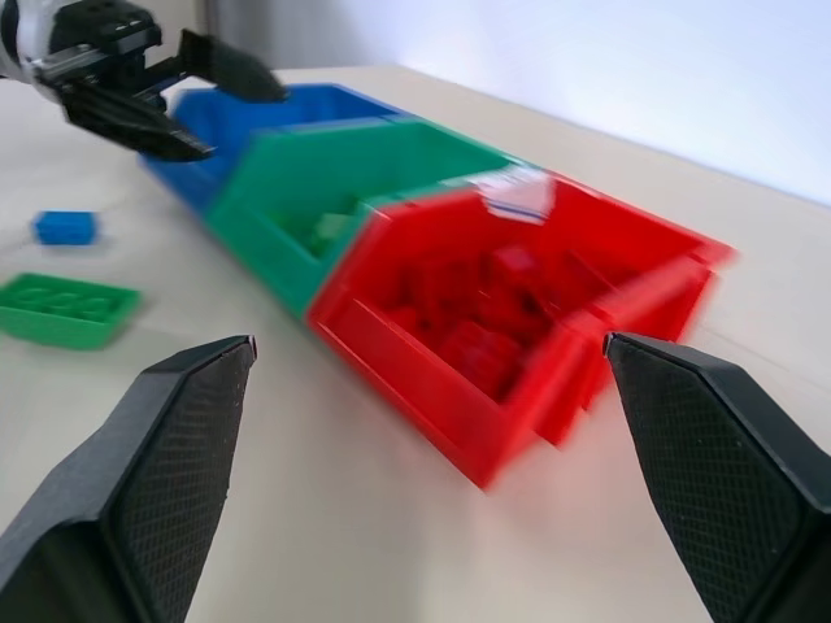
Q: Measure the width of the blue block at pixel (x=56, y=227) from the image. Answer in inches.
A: 0.8 inches
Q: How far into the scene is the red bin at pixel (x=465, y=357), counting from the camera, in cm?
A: 22.6 centimetres
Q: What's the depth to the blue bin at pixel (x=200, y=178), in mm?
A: 332 millimetres
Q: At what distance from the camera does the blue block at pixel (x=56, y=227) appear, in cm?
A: 31.9 centimetres
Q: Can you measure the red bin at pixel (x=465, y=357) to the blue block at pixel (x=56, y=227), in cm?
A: 27.2 centimetres
